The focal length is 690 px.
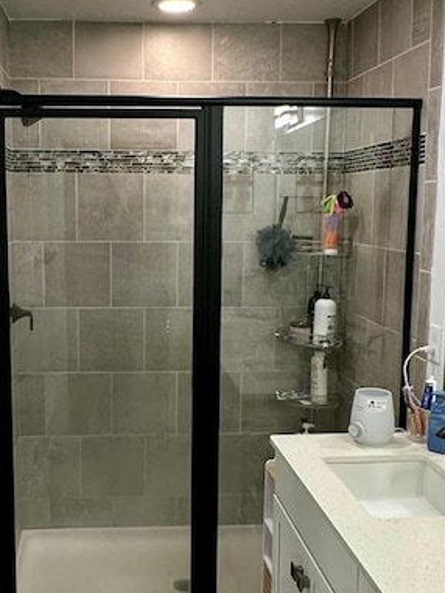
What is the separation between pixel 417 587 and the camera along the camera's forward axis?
137cm

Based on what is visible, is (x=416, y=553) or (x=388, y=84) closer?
(x=416, y=553)

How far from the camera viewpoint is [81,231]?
2.71 meters

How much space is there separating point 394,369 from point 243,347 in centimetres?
57

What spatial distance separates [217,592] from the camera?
266cm

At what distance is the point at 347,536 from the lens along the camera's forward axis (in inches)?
62.4

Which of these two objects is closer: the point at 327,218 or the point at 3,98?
the point at 3,98

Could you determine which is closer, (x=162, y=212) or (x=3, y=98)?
(x=3, y=98)

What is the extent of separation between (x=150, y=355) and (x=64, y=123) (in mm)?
993

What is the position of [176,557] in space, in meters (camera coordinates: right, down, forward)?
(-0.20, 1.08, 2.81)

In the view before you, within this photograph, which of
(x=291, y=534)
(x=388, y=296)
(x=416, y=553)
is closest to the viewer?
(x=416, y=553)

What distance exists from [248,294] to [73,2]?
4.38ft

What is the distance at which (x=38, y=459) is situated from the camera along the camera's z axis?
2738 millimetres

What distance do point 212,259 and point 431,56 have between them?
3.23 ft

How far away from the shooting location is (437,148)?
7.53 ft

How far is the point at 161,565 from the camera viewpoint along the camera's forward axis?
281 cm

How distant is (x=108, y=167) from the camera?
8.73 ft

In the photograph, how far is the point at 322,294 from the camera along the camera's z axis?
2.84 meters

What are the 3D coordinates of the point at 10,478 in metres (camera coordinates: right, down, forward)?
(-0.79, 0.67, 2.45)

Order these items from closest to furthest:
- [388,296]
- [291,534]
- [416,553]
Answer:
1. [416,553]
2. [291,534]
3. [388,296]

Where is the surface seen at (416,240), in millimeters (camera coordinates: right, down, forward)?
(656, -192, 2454)

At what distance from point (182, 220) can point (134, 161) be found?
296 mm

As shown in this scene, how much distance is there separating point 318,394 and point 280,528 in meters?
0.81
